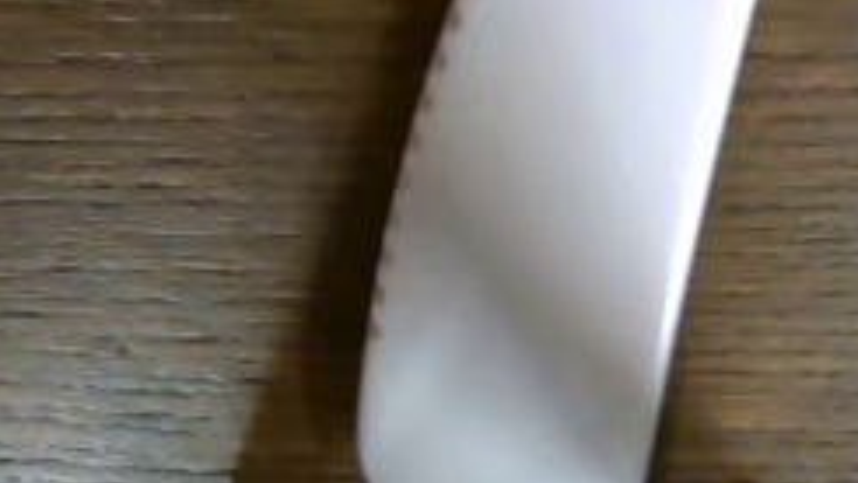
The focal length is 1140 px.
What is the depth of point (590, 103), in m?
0.08
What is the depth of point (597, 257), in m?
0.08
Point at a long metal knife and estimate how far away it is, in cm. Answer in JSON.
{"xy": [548, 208], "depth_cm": 8.2}
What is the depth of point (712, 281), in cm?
8.6
